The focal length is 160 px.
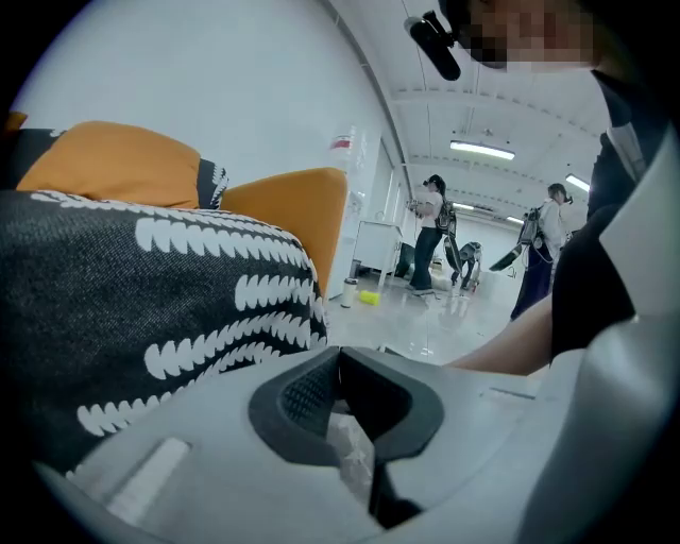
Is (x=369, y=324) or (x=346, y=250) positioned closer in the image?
(x=369, y=324)

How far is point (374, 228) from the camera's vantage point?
6.763 ft

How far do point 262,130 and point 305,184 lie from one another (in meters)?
0.649

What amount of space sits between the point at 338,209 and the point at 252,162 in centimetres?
67.1

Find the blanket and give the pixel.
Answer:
(128, 309)

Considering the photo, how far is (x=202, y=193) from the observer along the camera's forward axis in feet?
1.532

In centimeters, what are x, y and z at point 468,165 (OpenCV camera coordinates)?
(270.6, -220.7, 248.8)

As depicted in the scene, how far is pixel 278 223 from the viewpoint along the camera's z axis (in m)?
0.375

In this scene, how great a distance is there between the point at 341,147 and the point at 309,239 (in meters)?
1.075

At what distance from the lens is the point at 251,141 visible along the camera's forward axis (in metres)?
0.600

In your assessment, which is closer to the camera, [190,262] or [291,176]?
[190,262]

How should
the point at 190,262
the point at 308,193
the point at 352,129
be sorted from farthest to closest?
the point at 352,129, the point at 308,193, the point at 190,262

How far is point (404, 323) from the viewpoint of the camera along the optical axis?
3.220 feet

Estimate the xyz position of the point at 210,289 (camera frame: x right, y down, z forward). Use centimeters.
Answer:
(-13.6, 2.1, 14.2)

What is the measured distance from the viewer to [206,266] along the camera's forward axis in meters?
0.139

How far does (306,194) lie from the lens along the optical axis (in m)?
0.349

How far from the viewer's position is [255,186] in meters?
0.429

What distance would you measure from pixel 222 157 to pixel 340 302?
1114 mm
